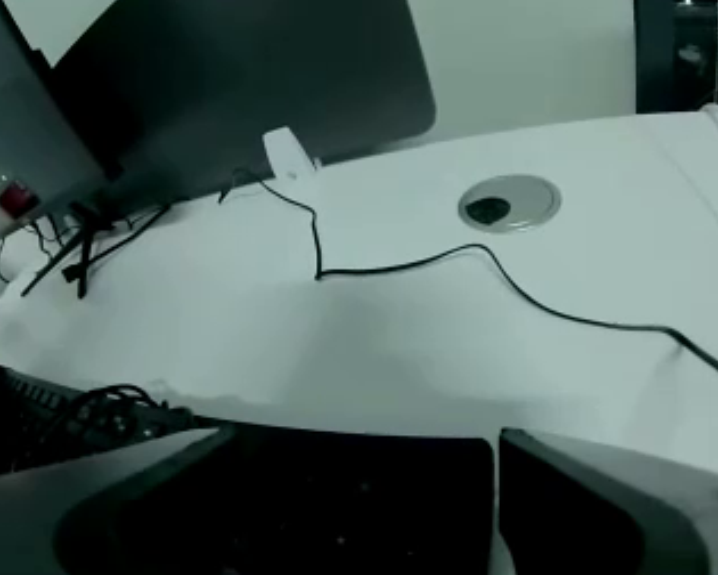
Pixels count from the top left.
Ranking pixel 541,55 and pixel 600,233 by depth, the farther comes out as pixel 541,55.
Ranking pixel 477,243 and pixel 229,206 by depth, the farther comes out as pixel 229,206.
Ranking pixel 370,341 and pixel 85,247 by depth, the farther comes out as pixel 85,247.
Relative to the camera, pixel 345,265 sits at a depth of 22.4 cm.
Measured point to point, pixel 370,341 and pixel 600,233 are 14.0 cm apart.
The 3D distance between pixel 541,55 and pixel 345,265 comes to 40.3 cm.
